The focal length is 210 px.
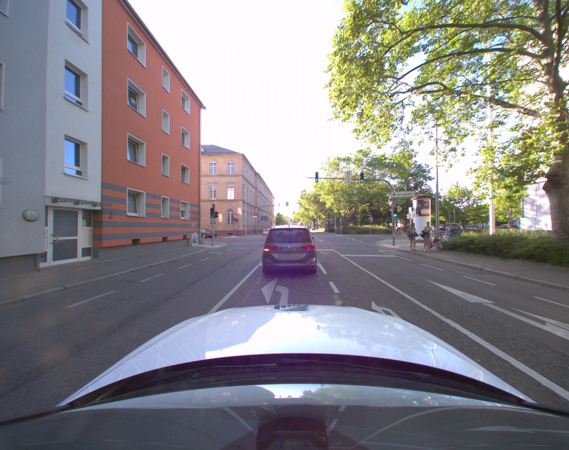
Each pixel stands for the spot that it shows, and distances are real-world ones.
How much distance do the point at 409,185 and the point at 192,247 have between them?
37.5 metres

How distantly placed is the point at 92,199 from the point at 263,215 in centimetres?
4956

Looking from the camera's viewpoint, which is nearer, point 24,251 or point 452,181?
point 24,251

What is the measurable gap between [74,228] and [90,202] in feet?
4.72

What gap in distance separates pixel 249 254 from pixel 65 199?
7.82m

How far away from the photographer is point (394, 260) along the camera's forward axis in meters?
9.98

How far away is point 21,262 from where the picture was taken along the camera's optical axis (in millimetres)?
6655

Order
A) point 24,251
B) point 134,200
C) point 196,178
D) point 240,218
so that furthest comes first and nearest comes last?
1. point 240,218
2. point 196,178
3. point 134,200
4. point 24,251

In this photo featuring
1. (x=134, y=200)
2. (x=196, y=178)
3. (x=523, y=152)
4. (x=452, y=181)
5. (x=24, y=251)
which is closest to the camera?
(x=24, y=251)

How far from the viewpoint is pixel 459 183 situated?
41.4 metres

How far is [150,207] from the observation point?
1229cm

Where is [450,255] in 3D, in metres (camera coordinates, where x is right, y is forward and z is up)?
(8.23, 10.81, -1.61)

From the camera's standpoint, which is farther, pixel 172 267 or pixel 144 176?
pixel 144 176

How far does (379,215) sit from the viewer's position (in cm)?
4836

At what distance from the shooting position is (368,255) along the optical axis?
37.3 ft

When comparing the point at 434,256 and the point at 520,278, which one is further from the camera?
the point at 434,256

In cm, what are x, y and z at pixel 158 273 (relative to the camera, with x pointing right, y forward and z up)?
(-455, 743, -171)

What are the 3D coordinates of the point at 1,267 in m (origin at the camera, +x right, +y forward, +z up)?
(-8.27, 6.13, -1.26)

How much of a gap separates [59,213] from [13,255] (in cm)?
221

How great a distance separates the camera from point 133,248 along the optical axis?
1125cm

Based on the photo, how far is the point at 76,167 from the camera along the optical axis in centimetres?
849

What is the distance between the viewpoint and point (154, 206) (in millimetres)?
12677

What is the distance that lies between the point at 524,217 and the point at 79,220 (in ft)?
109
